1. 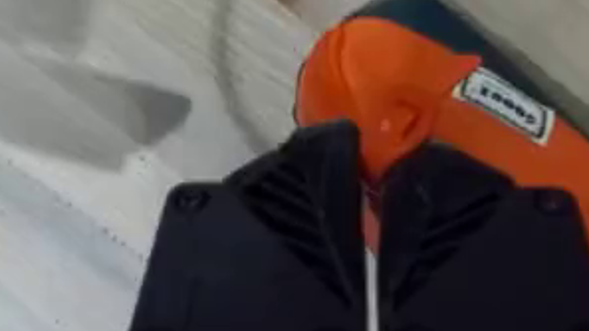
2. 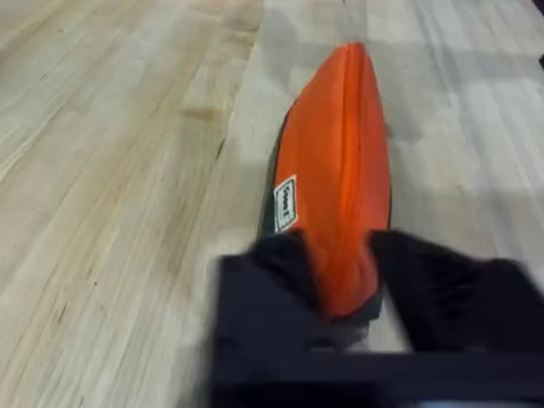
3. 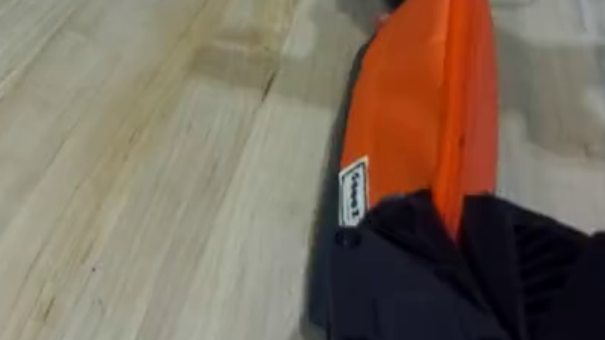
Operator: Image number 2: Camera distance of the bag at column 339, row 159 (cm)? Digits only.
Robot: 22
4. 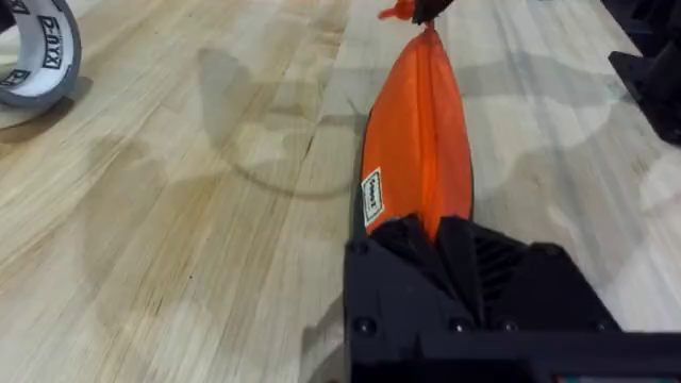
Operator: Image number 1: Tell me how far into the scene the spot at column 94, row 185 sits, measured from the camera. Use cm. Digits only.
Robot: 34
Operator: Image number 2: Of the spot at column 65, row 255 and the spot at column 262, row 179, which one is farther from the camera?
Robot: spot at column 262, row 179
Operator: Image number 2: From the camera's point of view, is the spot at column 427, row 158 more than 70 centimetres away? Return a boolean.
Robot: False
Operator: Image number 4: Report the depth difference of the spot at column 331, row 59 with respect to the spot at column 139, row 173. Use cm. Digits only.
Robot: 15
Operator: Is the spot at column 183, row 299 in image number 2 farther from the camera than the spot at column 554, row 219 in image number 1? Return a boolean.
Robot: True
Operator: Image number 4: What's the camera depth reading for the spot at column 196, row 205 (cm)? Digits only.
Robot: 28
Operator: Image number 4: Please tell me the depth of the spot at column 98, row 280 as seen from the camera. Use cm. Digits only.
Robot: 23
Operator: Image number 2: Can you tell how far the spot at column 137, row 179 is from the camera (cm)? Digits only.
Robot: 30
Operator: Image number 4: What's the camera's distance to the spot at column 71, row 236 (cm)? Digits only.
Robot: 24
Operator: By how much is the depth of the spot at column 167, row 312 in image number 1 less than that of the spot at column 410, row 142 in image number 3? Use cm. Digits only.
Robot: 10
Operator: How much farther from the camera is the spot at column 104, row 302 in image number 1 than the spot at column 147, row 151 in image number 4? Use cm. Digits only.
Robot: 6
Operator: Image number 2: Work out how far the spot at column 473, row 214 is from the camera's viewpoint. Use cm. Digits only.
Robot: 35
